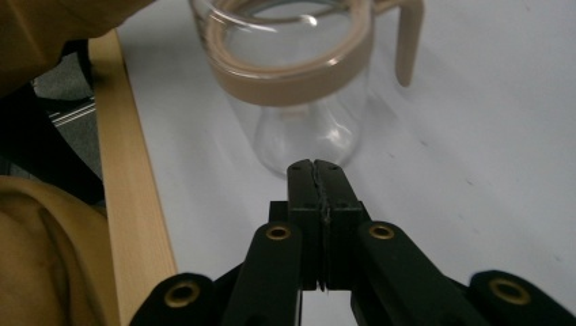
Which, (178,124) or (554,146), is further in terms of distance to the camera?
(178,124)

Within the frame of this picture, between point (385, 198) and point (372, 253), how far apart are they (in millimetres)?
124

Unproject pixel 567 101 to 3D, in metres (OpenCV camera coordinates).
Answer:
(0.181, -0.040, 0.190)

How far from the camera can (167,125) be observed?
23.3 centimetres

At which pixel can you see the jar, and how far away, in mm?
(299, 82), 113 mm

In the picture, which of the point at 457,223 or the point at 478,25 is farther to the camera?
the point at 478,25

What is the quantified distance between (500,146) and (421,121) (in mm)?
48

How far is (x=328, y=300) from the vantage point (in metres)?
0.156

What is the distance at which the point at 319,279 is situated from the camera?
0.077 m

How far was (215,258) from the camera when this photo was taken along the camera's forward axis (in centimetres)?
17.6

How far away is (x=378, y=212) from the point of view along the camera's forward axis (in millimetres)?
175

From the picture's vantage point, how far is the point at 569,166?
0.170m

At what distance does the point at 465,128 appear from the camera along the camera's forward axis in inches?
7.57

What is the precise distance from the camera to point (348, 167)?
192mm

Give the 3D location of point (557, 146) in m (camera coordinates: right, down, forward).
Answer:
(0.163, -0.010, 0.177)

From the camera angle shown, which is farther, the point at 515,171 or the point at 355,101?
the point at 355,101

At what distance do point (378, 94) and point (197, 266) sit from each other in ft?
0.557

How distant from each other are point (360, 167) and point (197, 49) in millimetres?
188
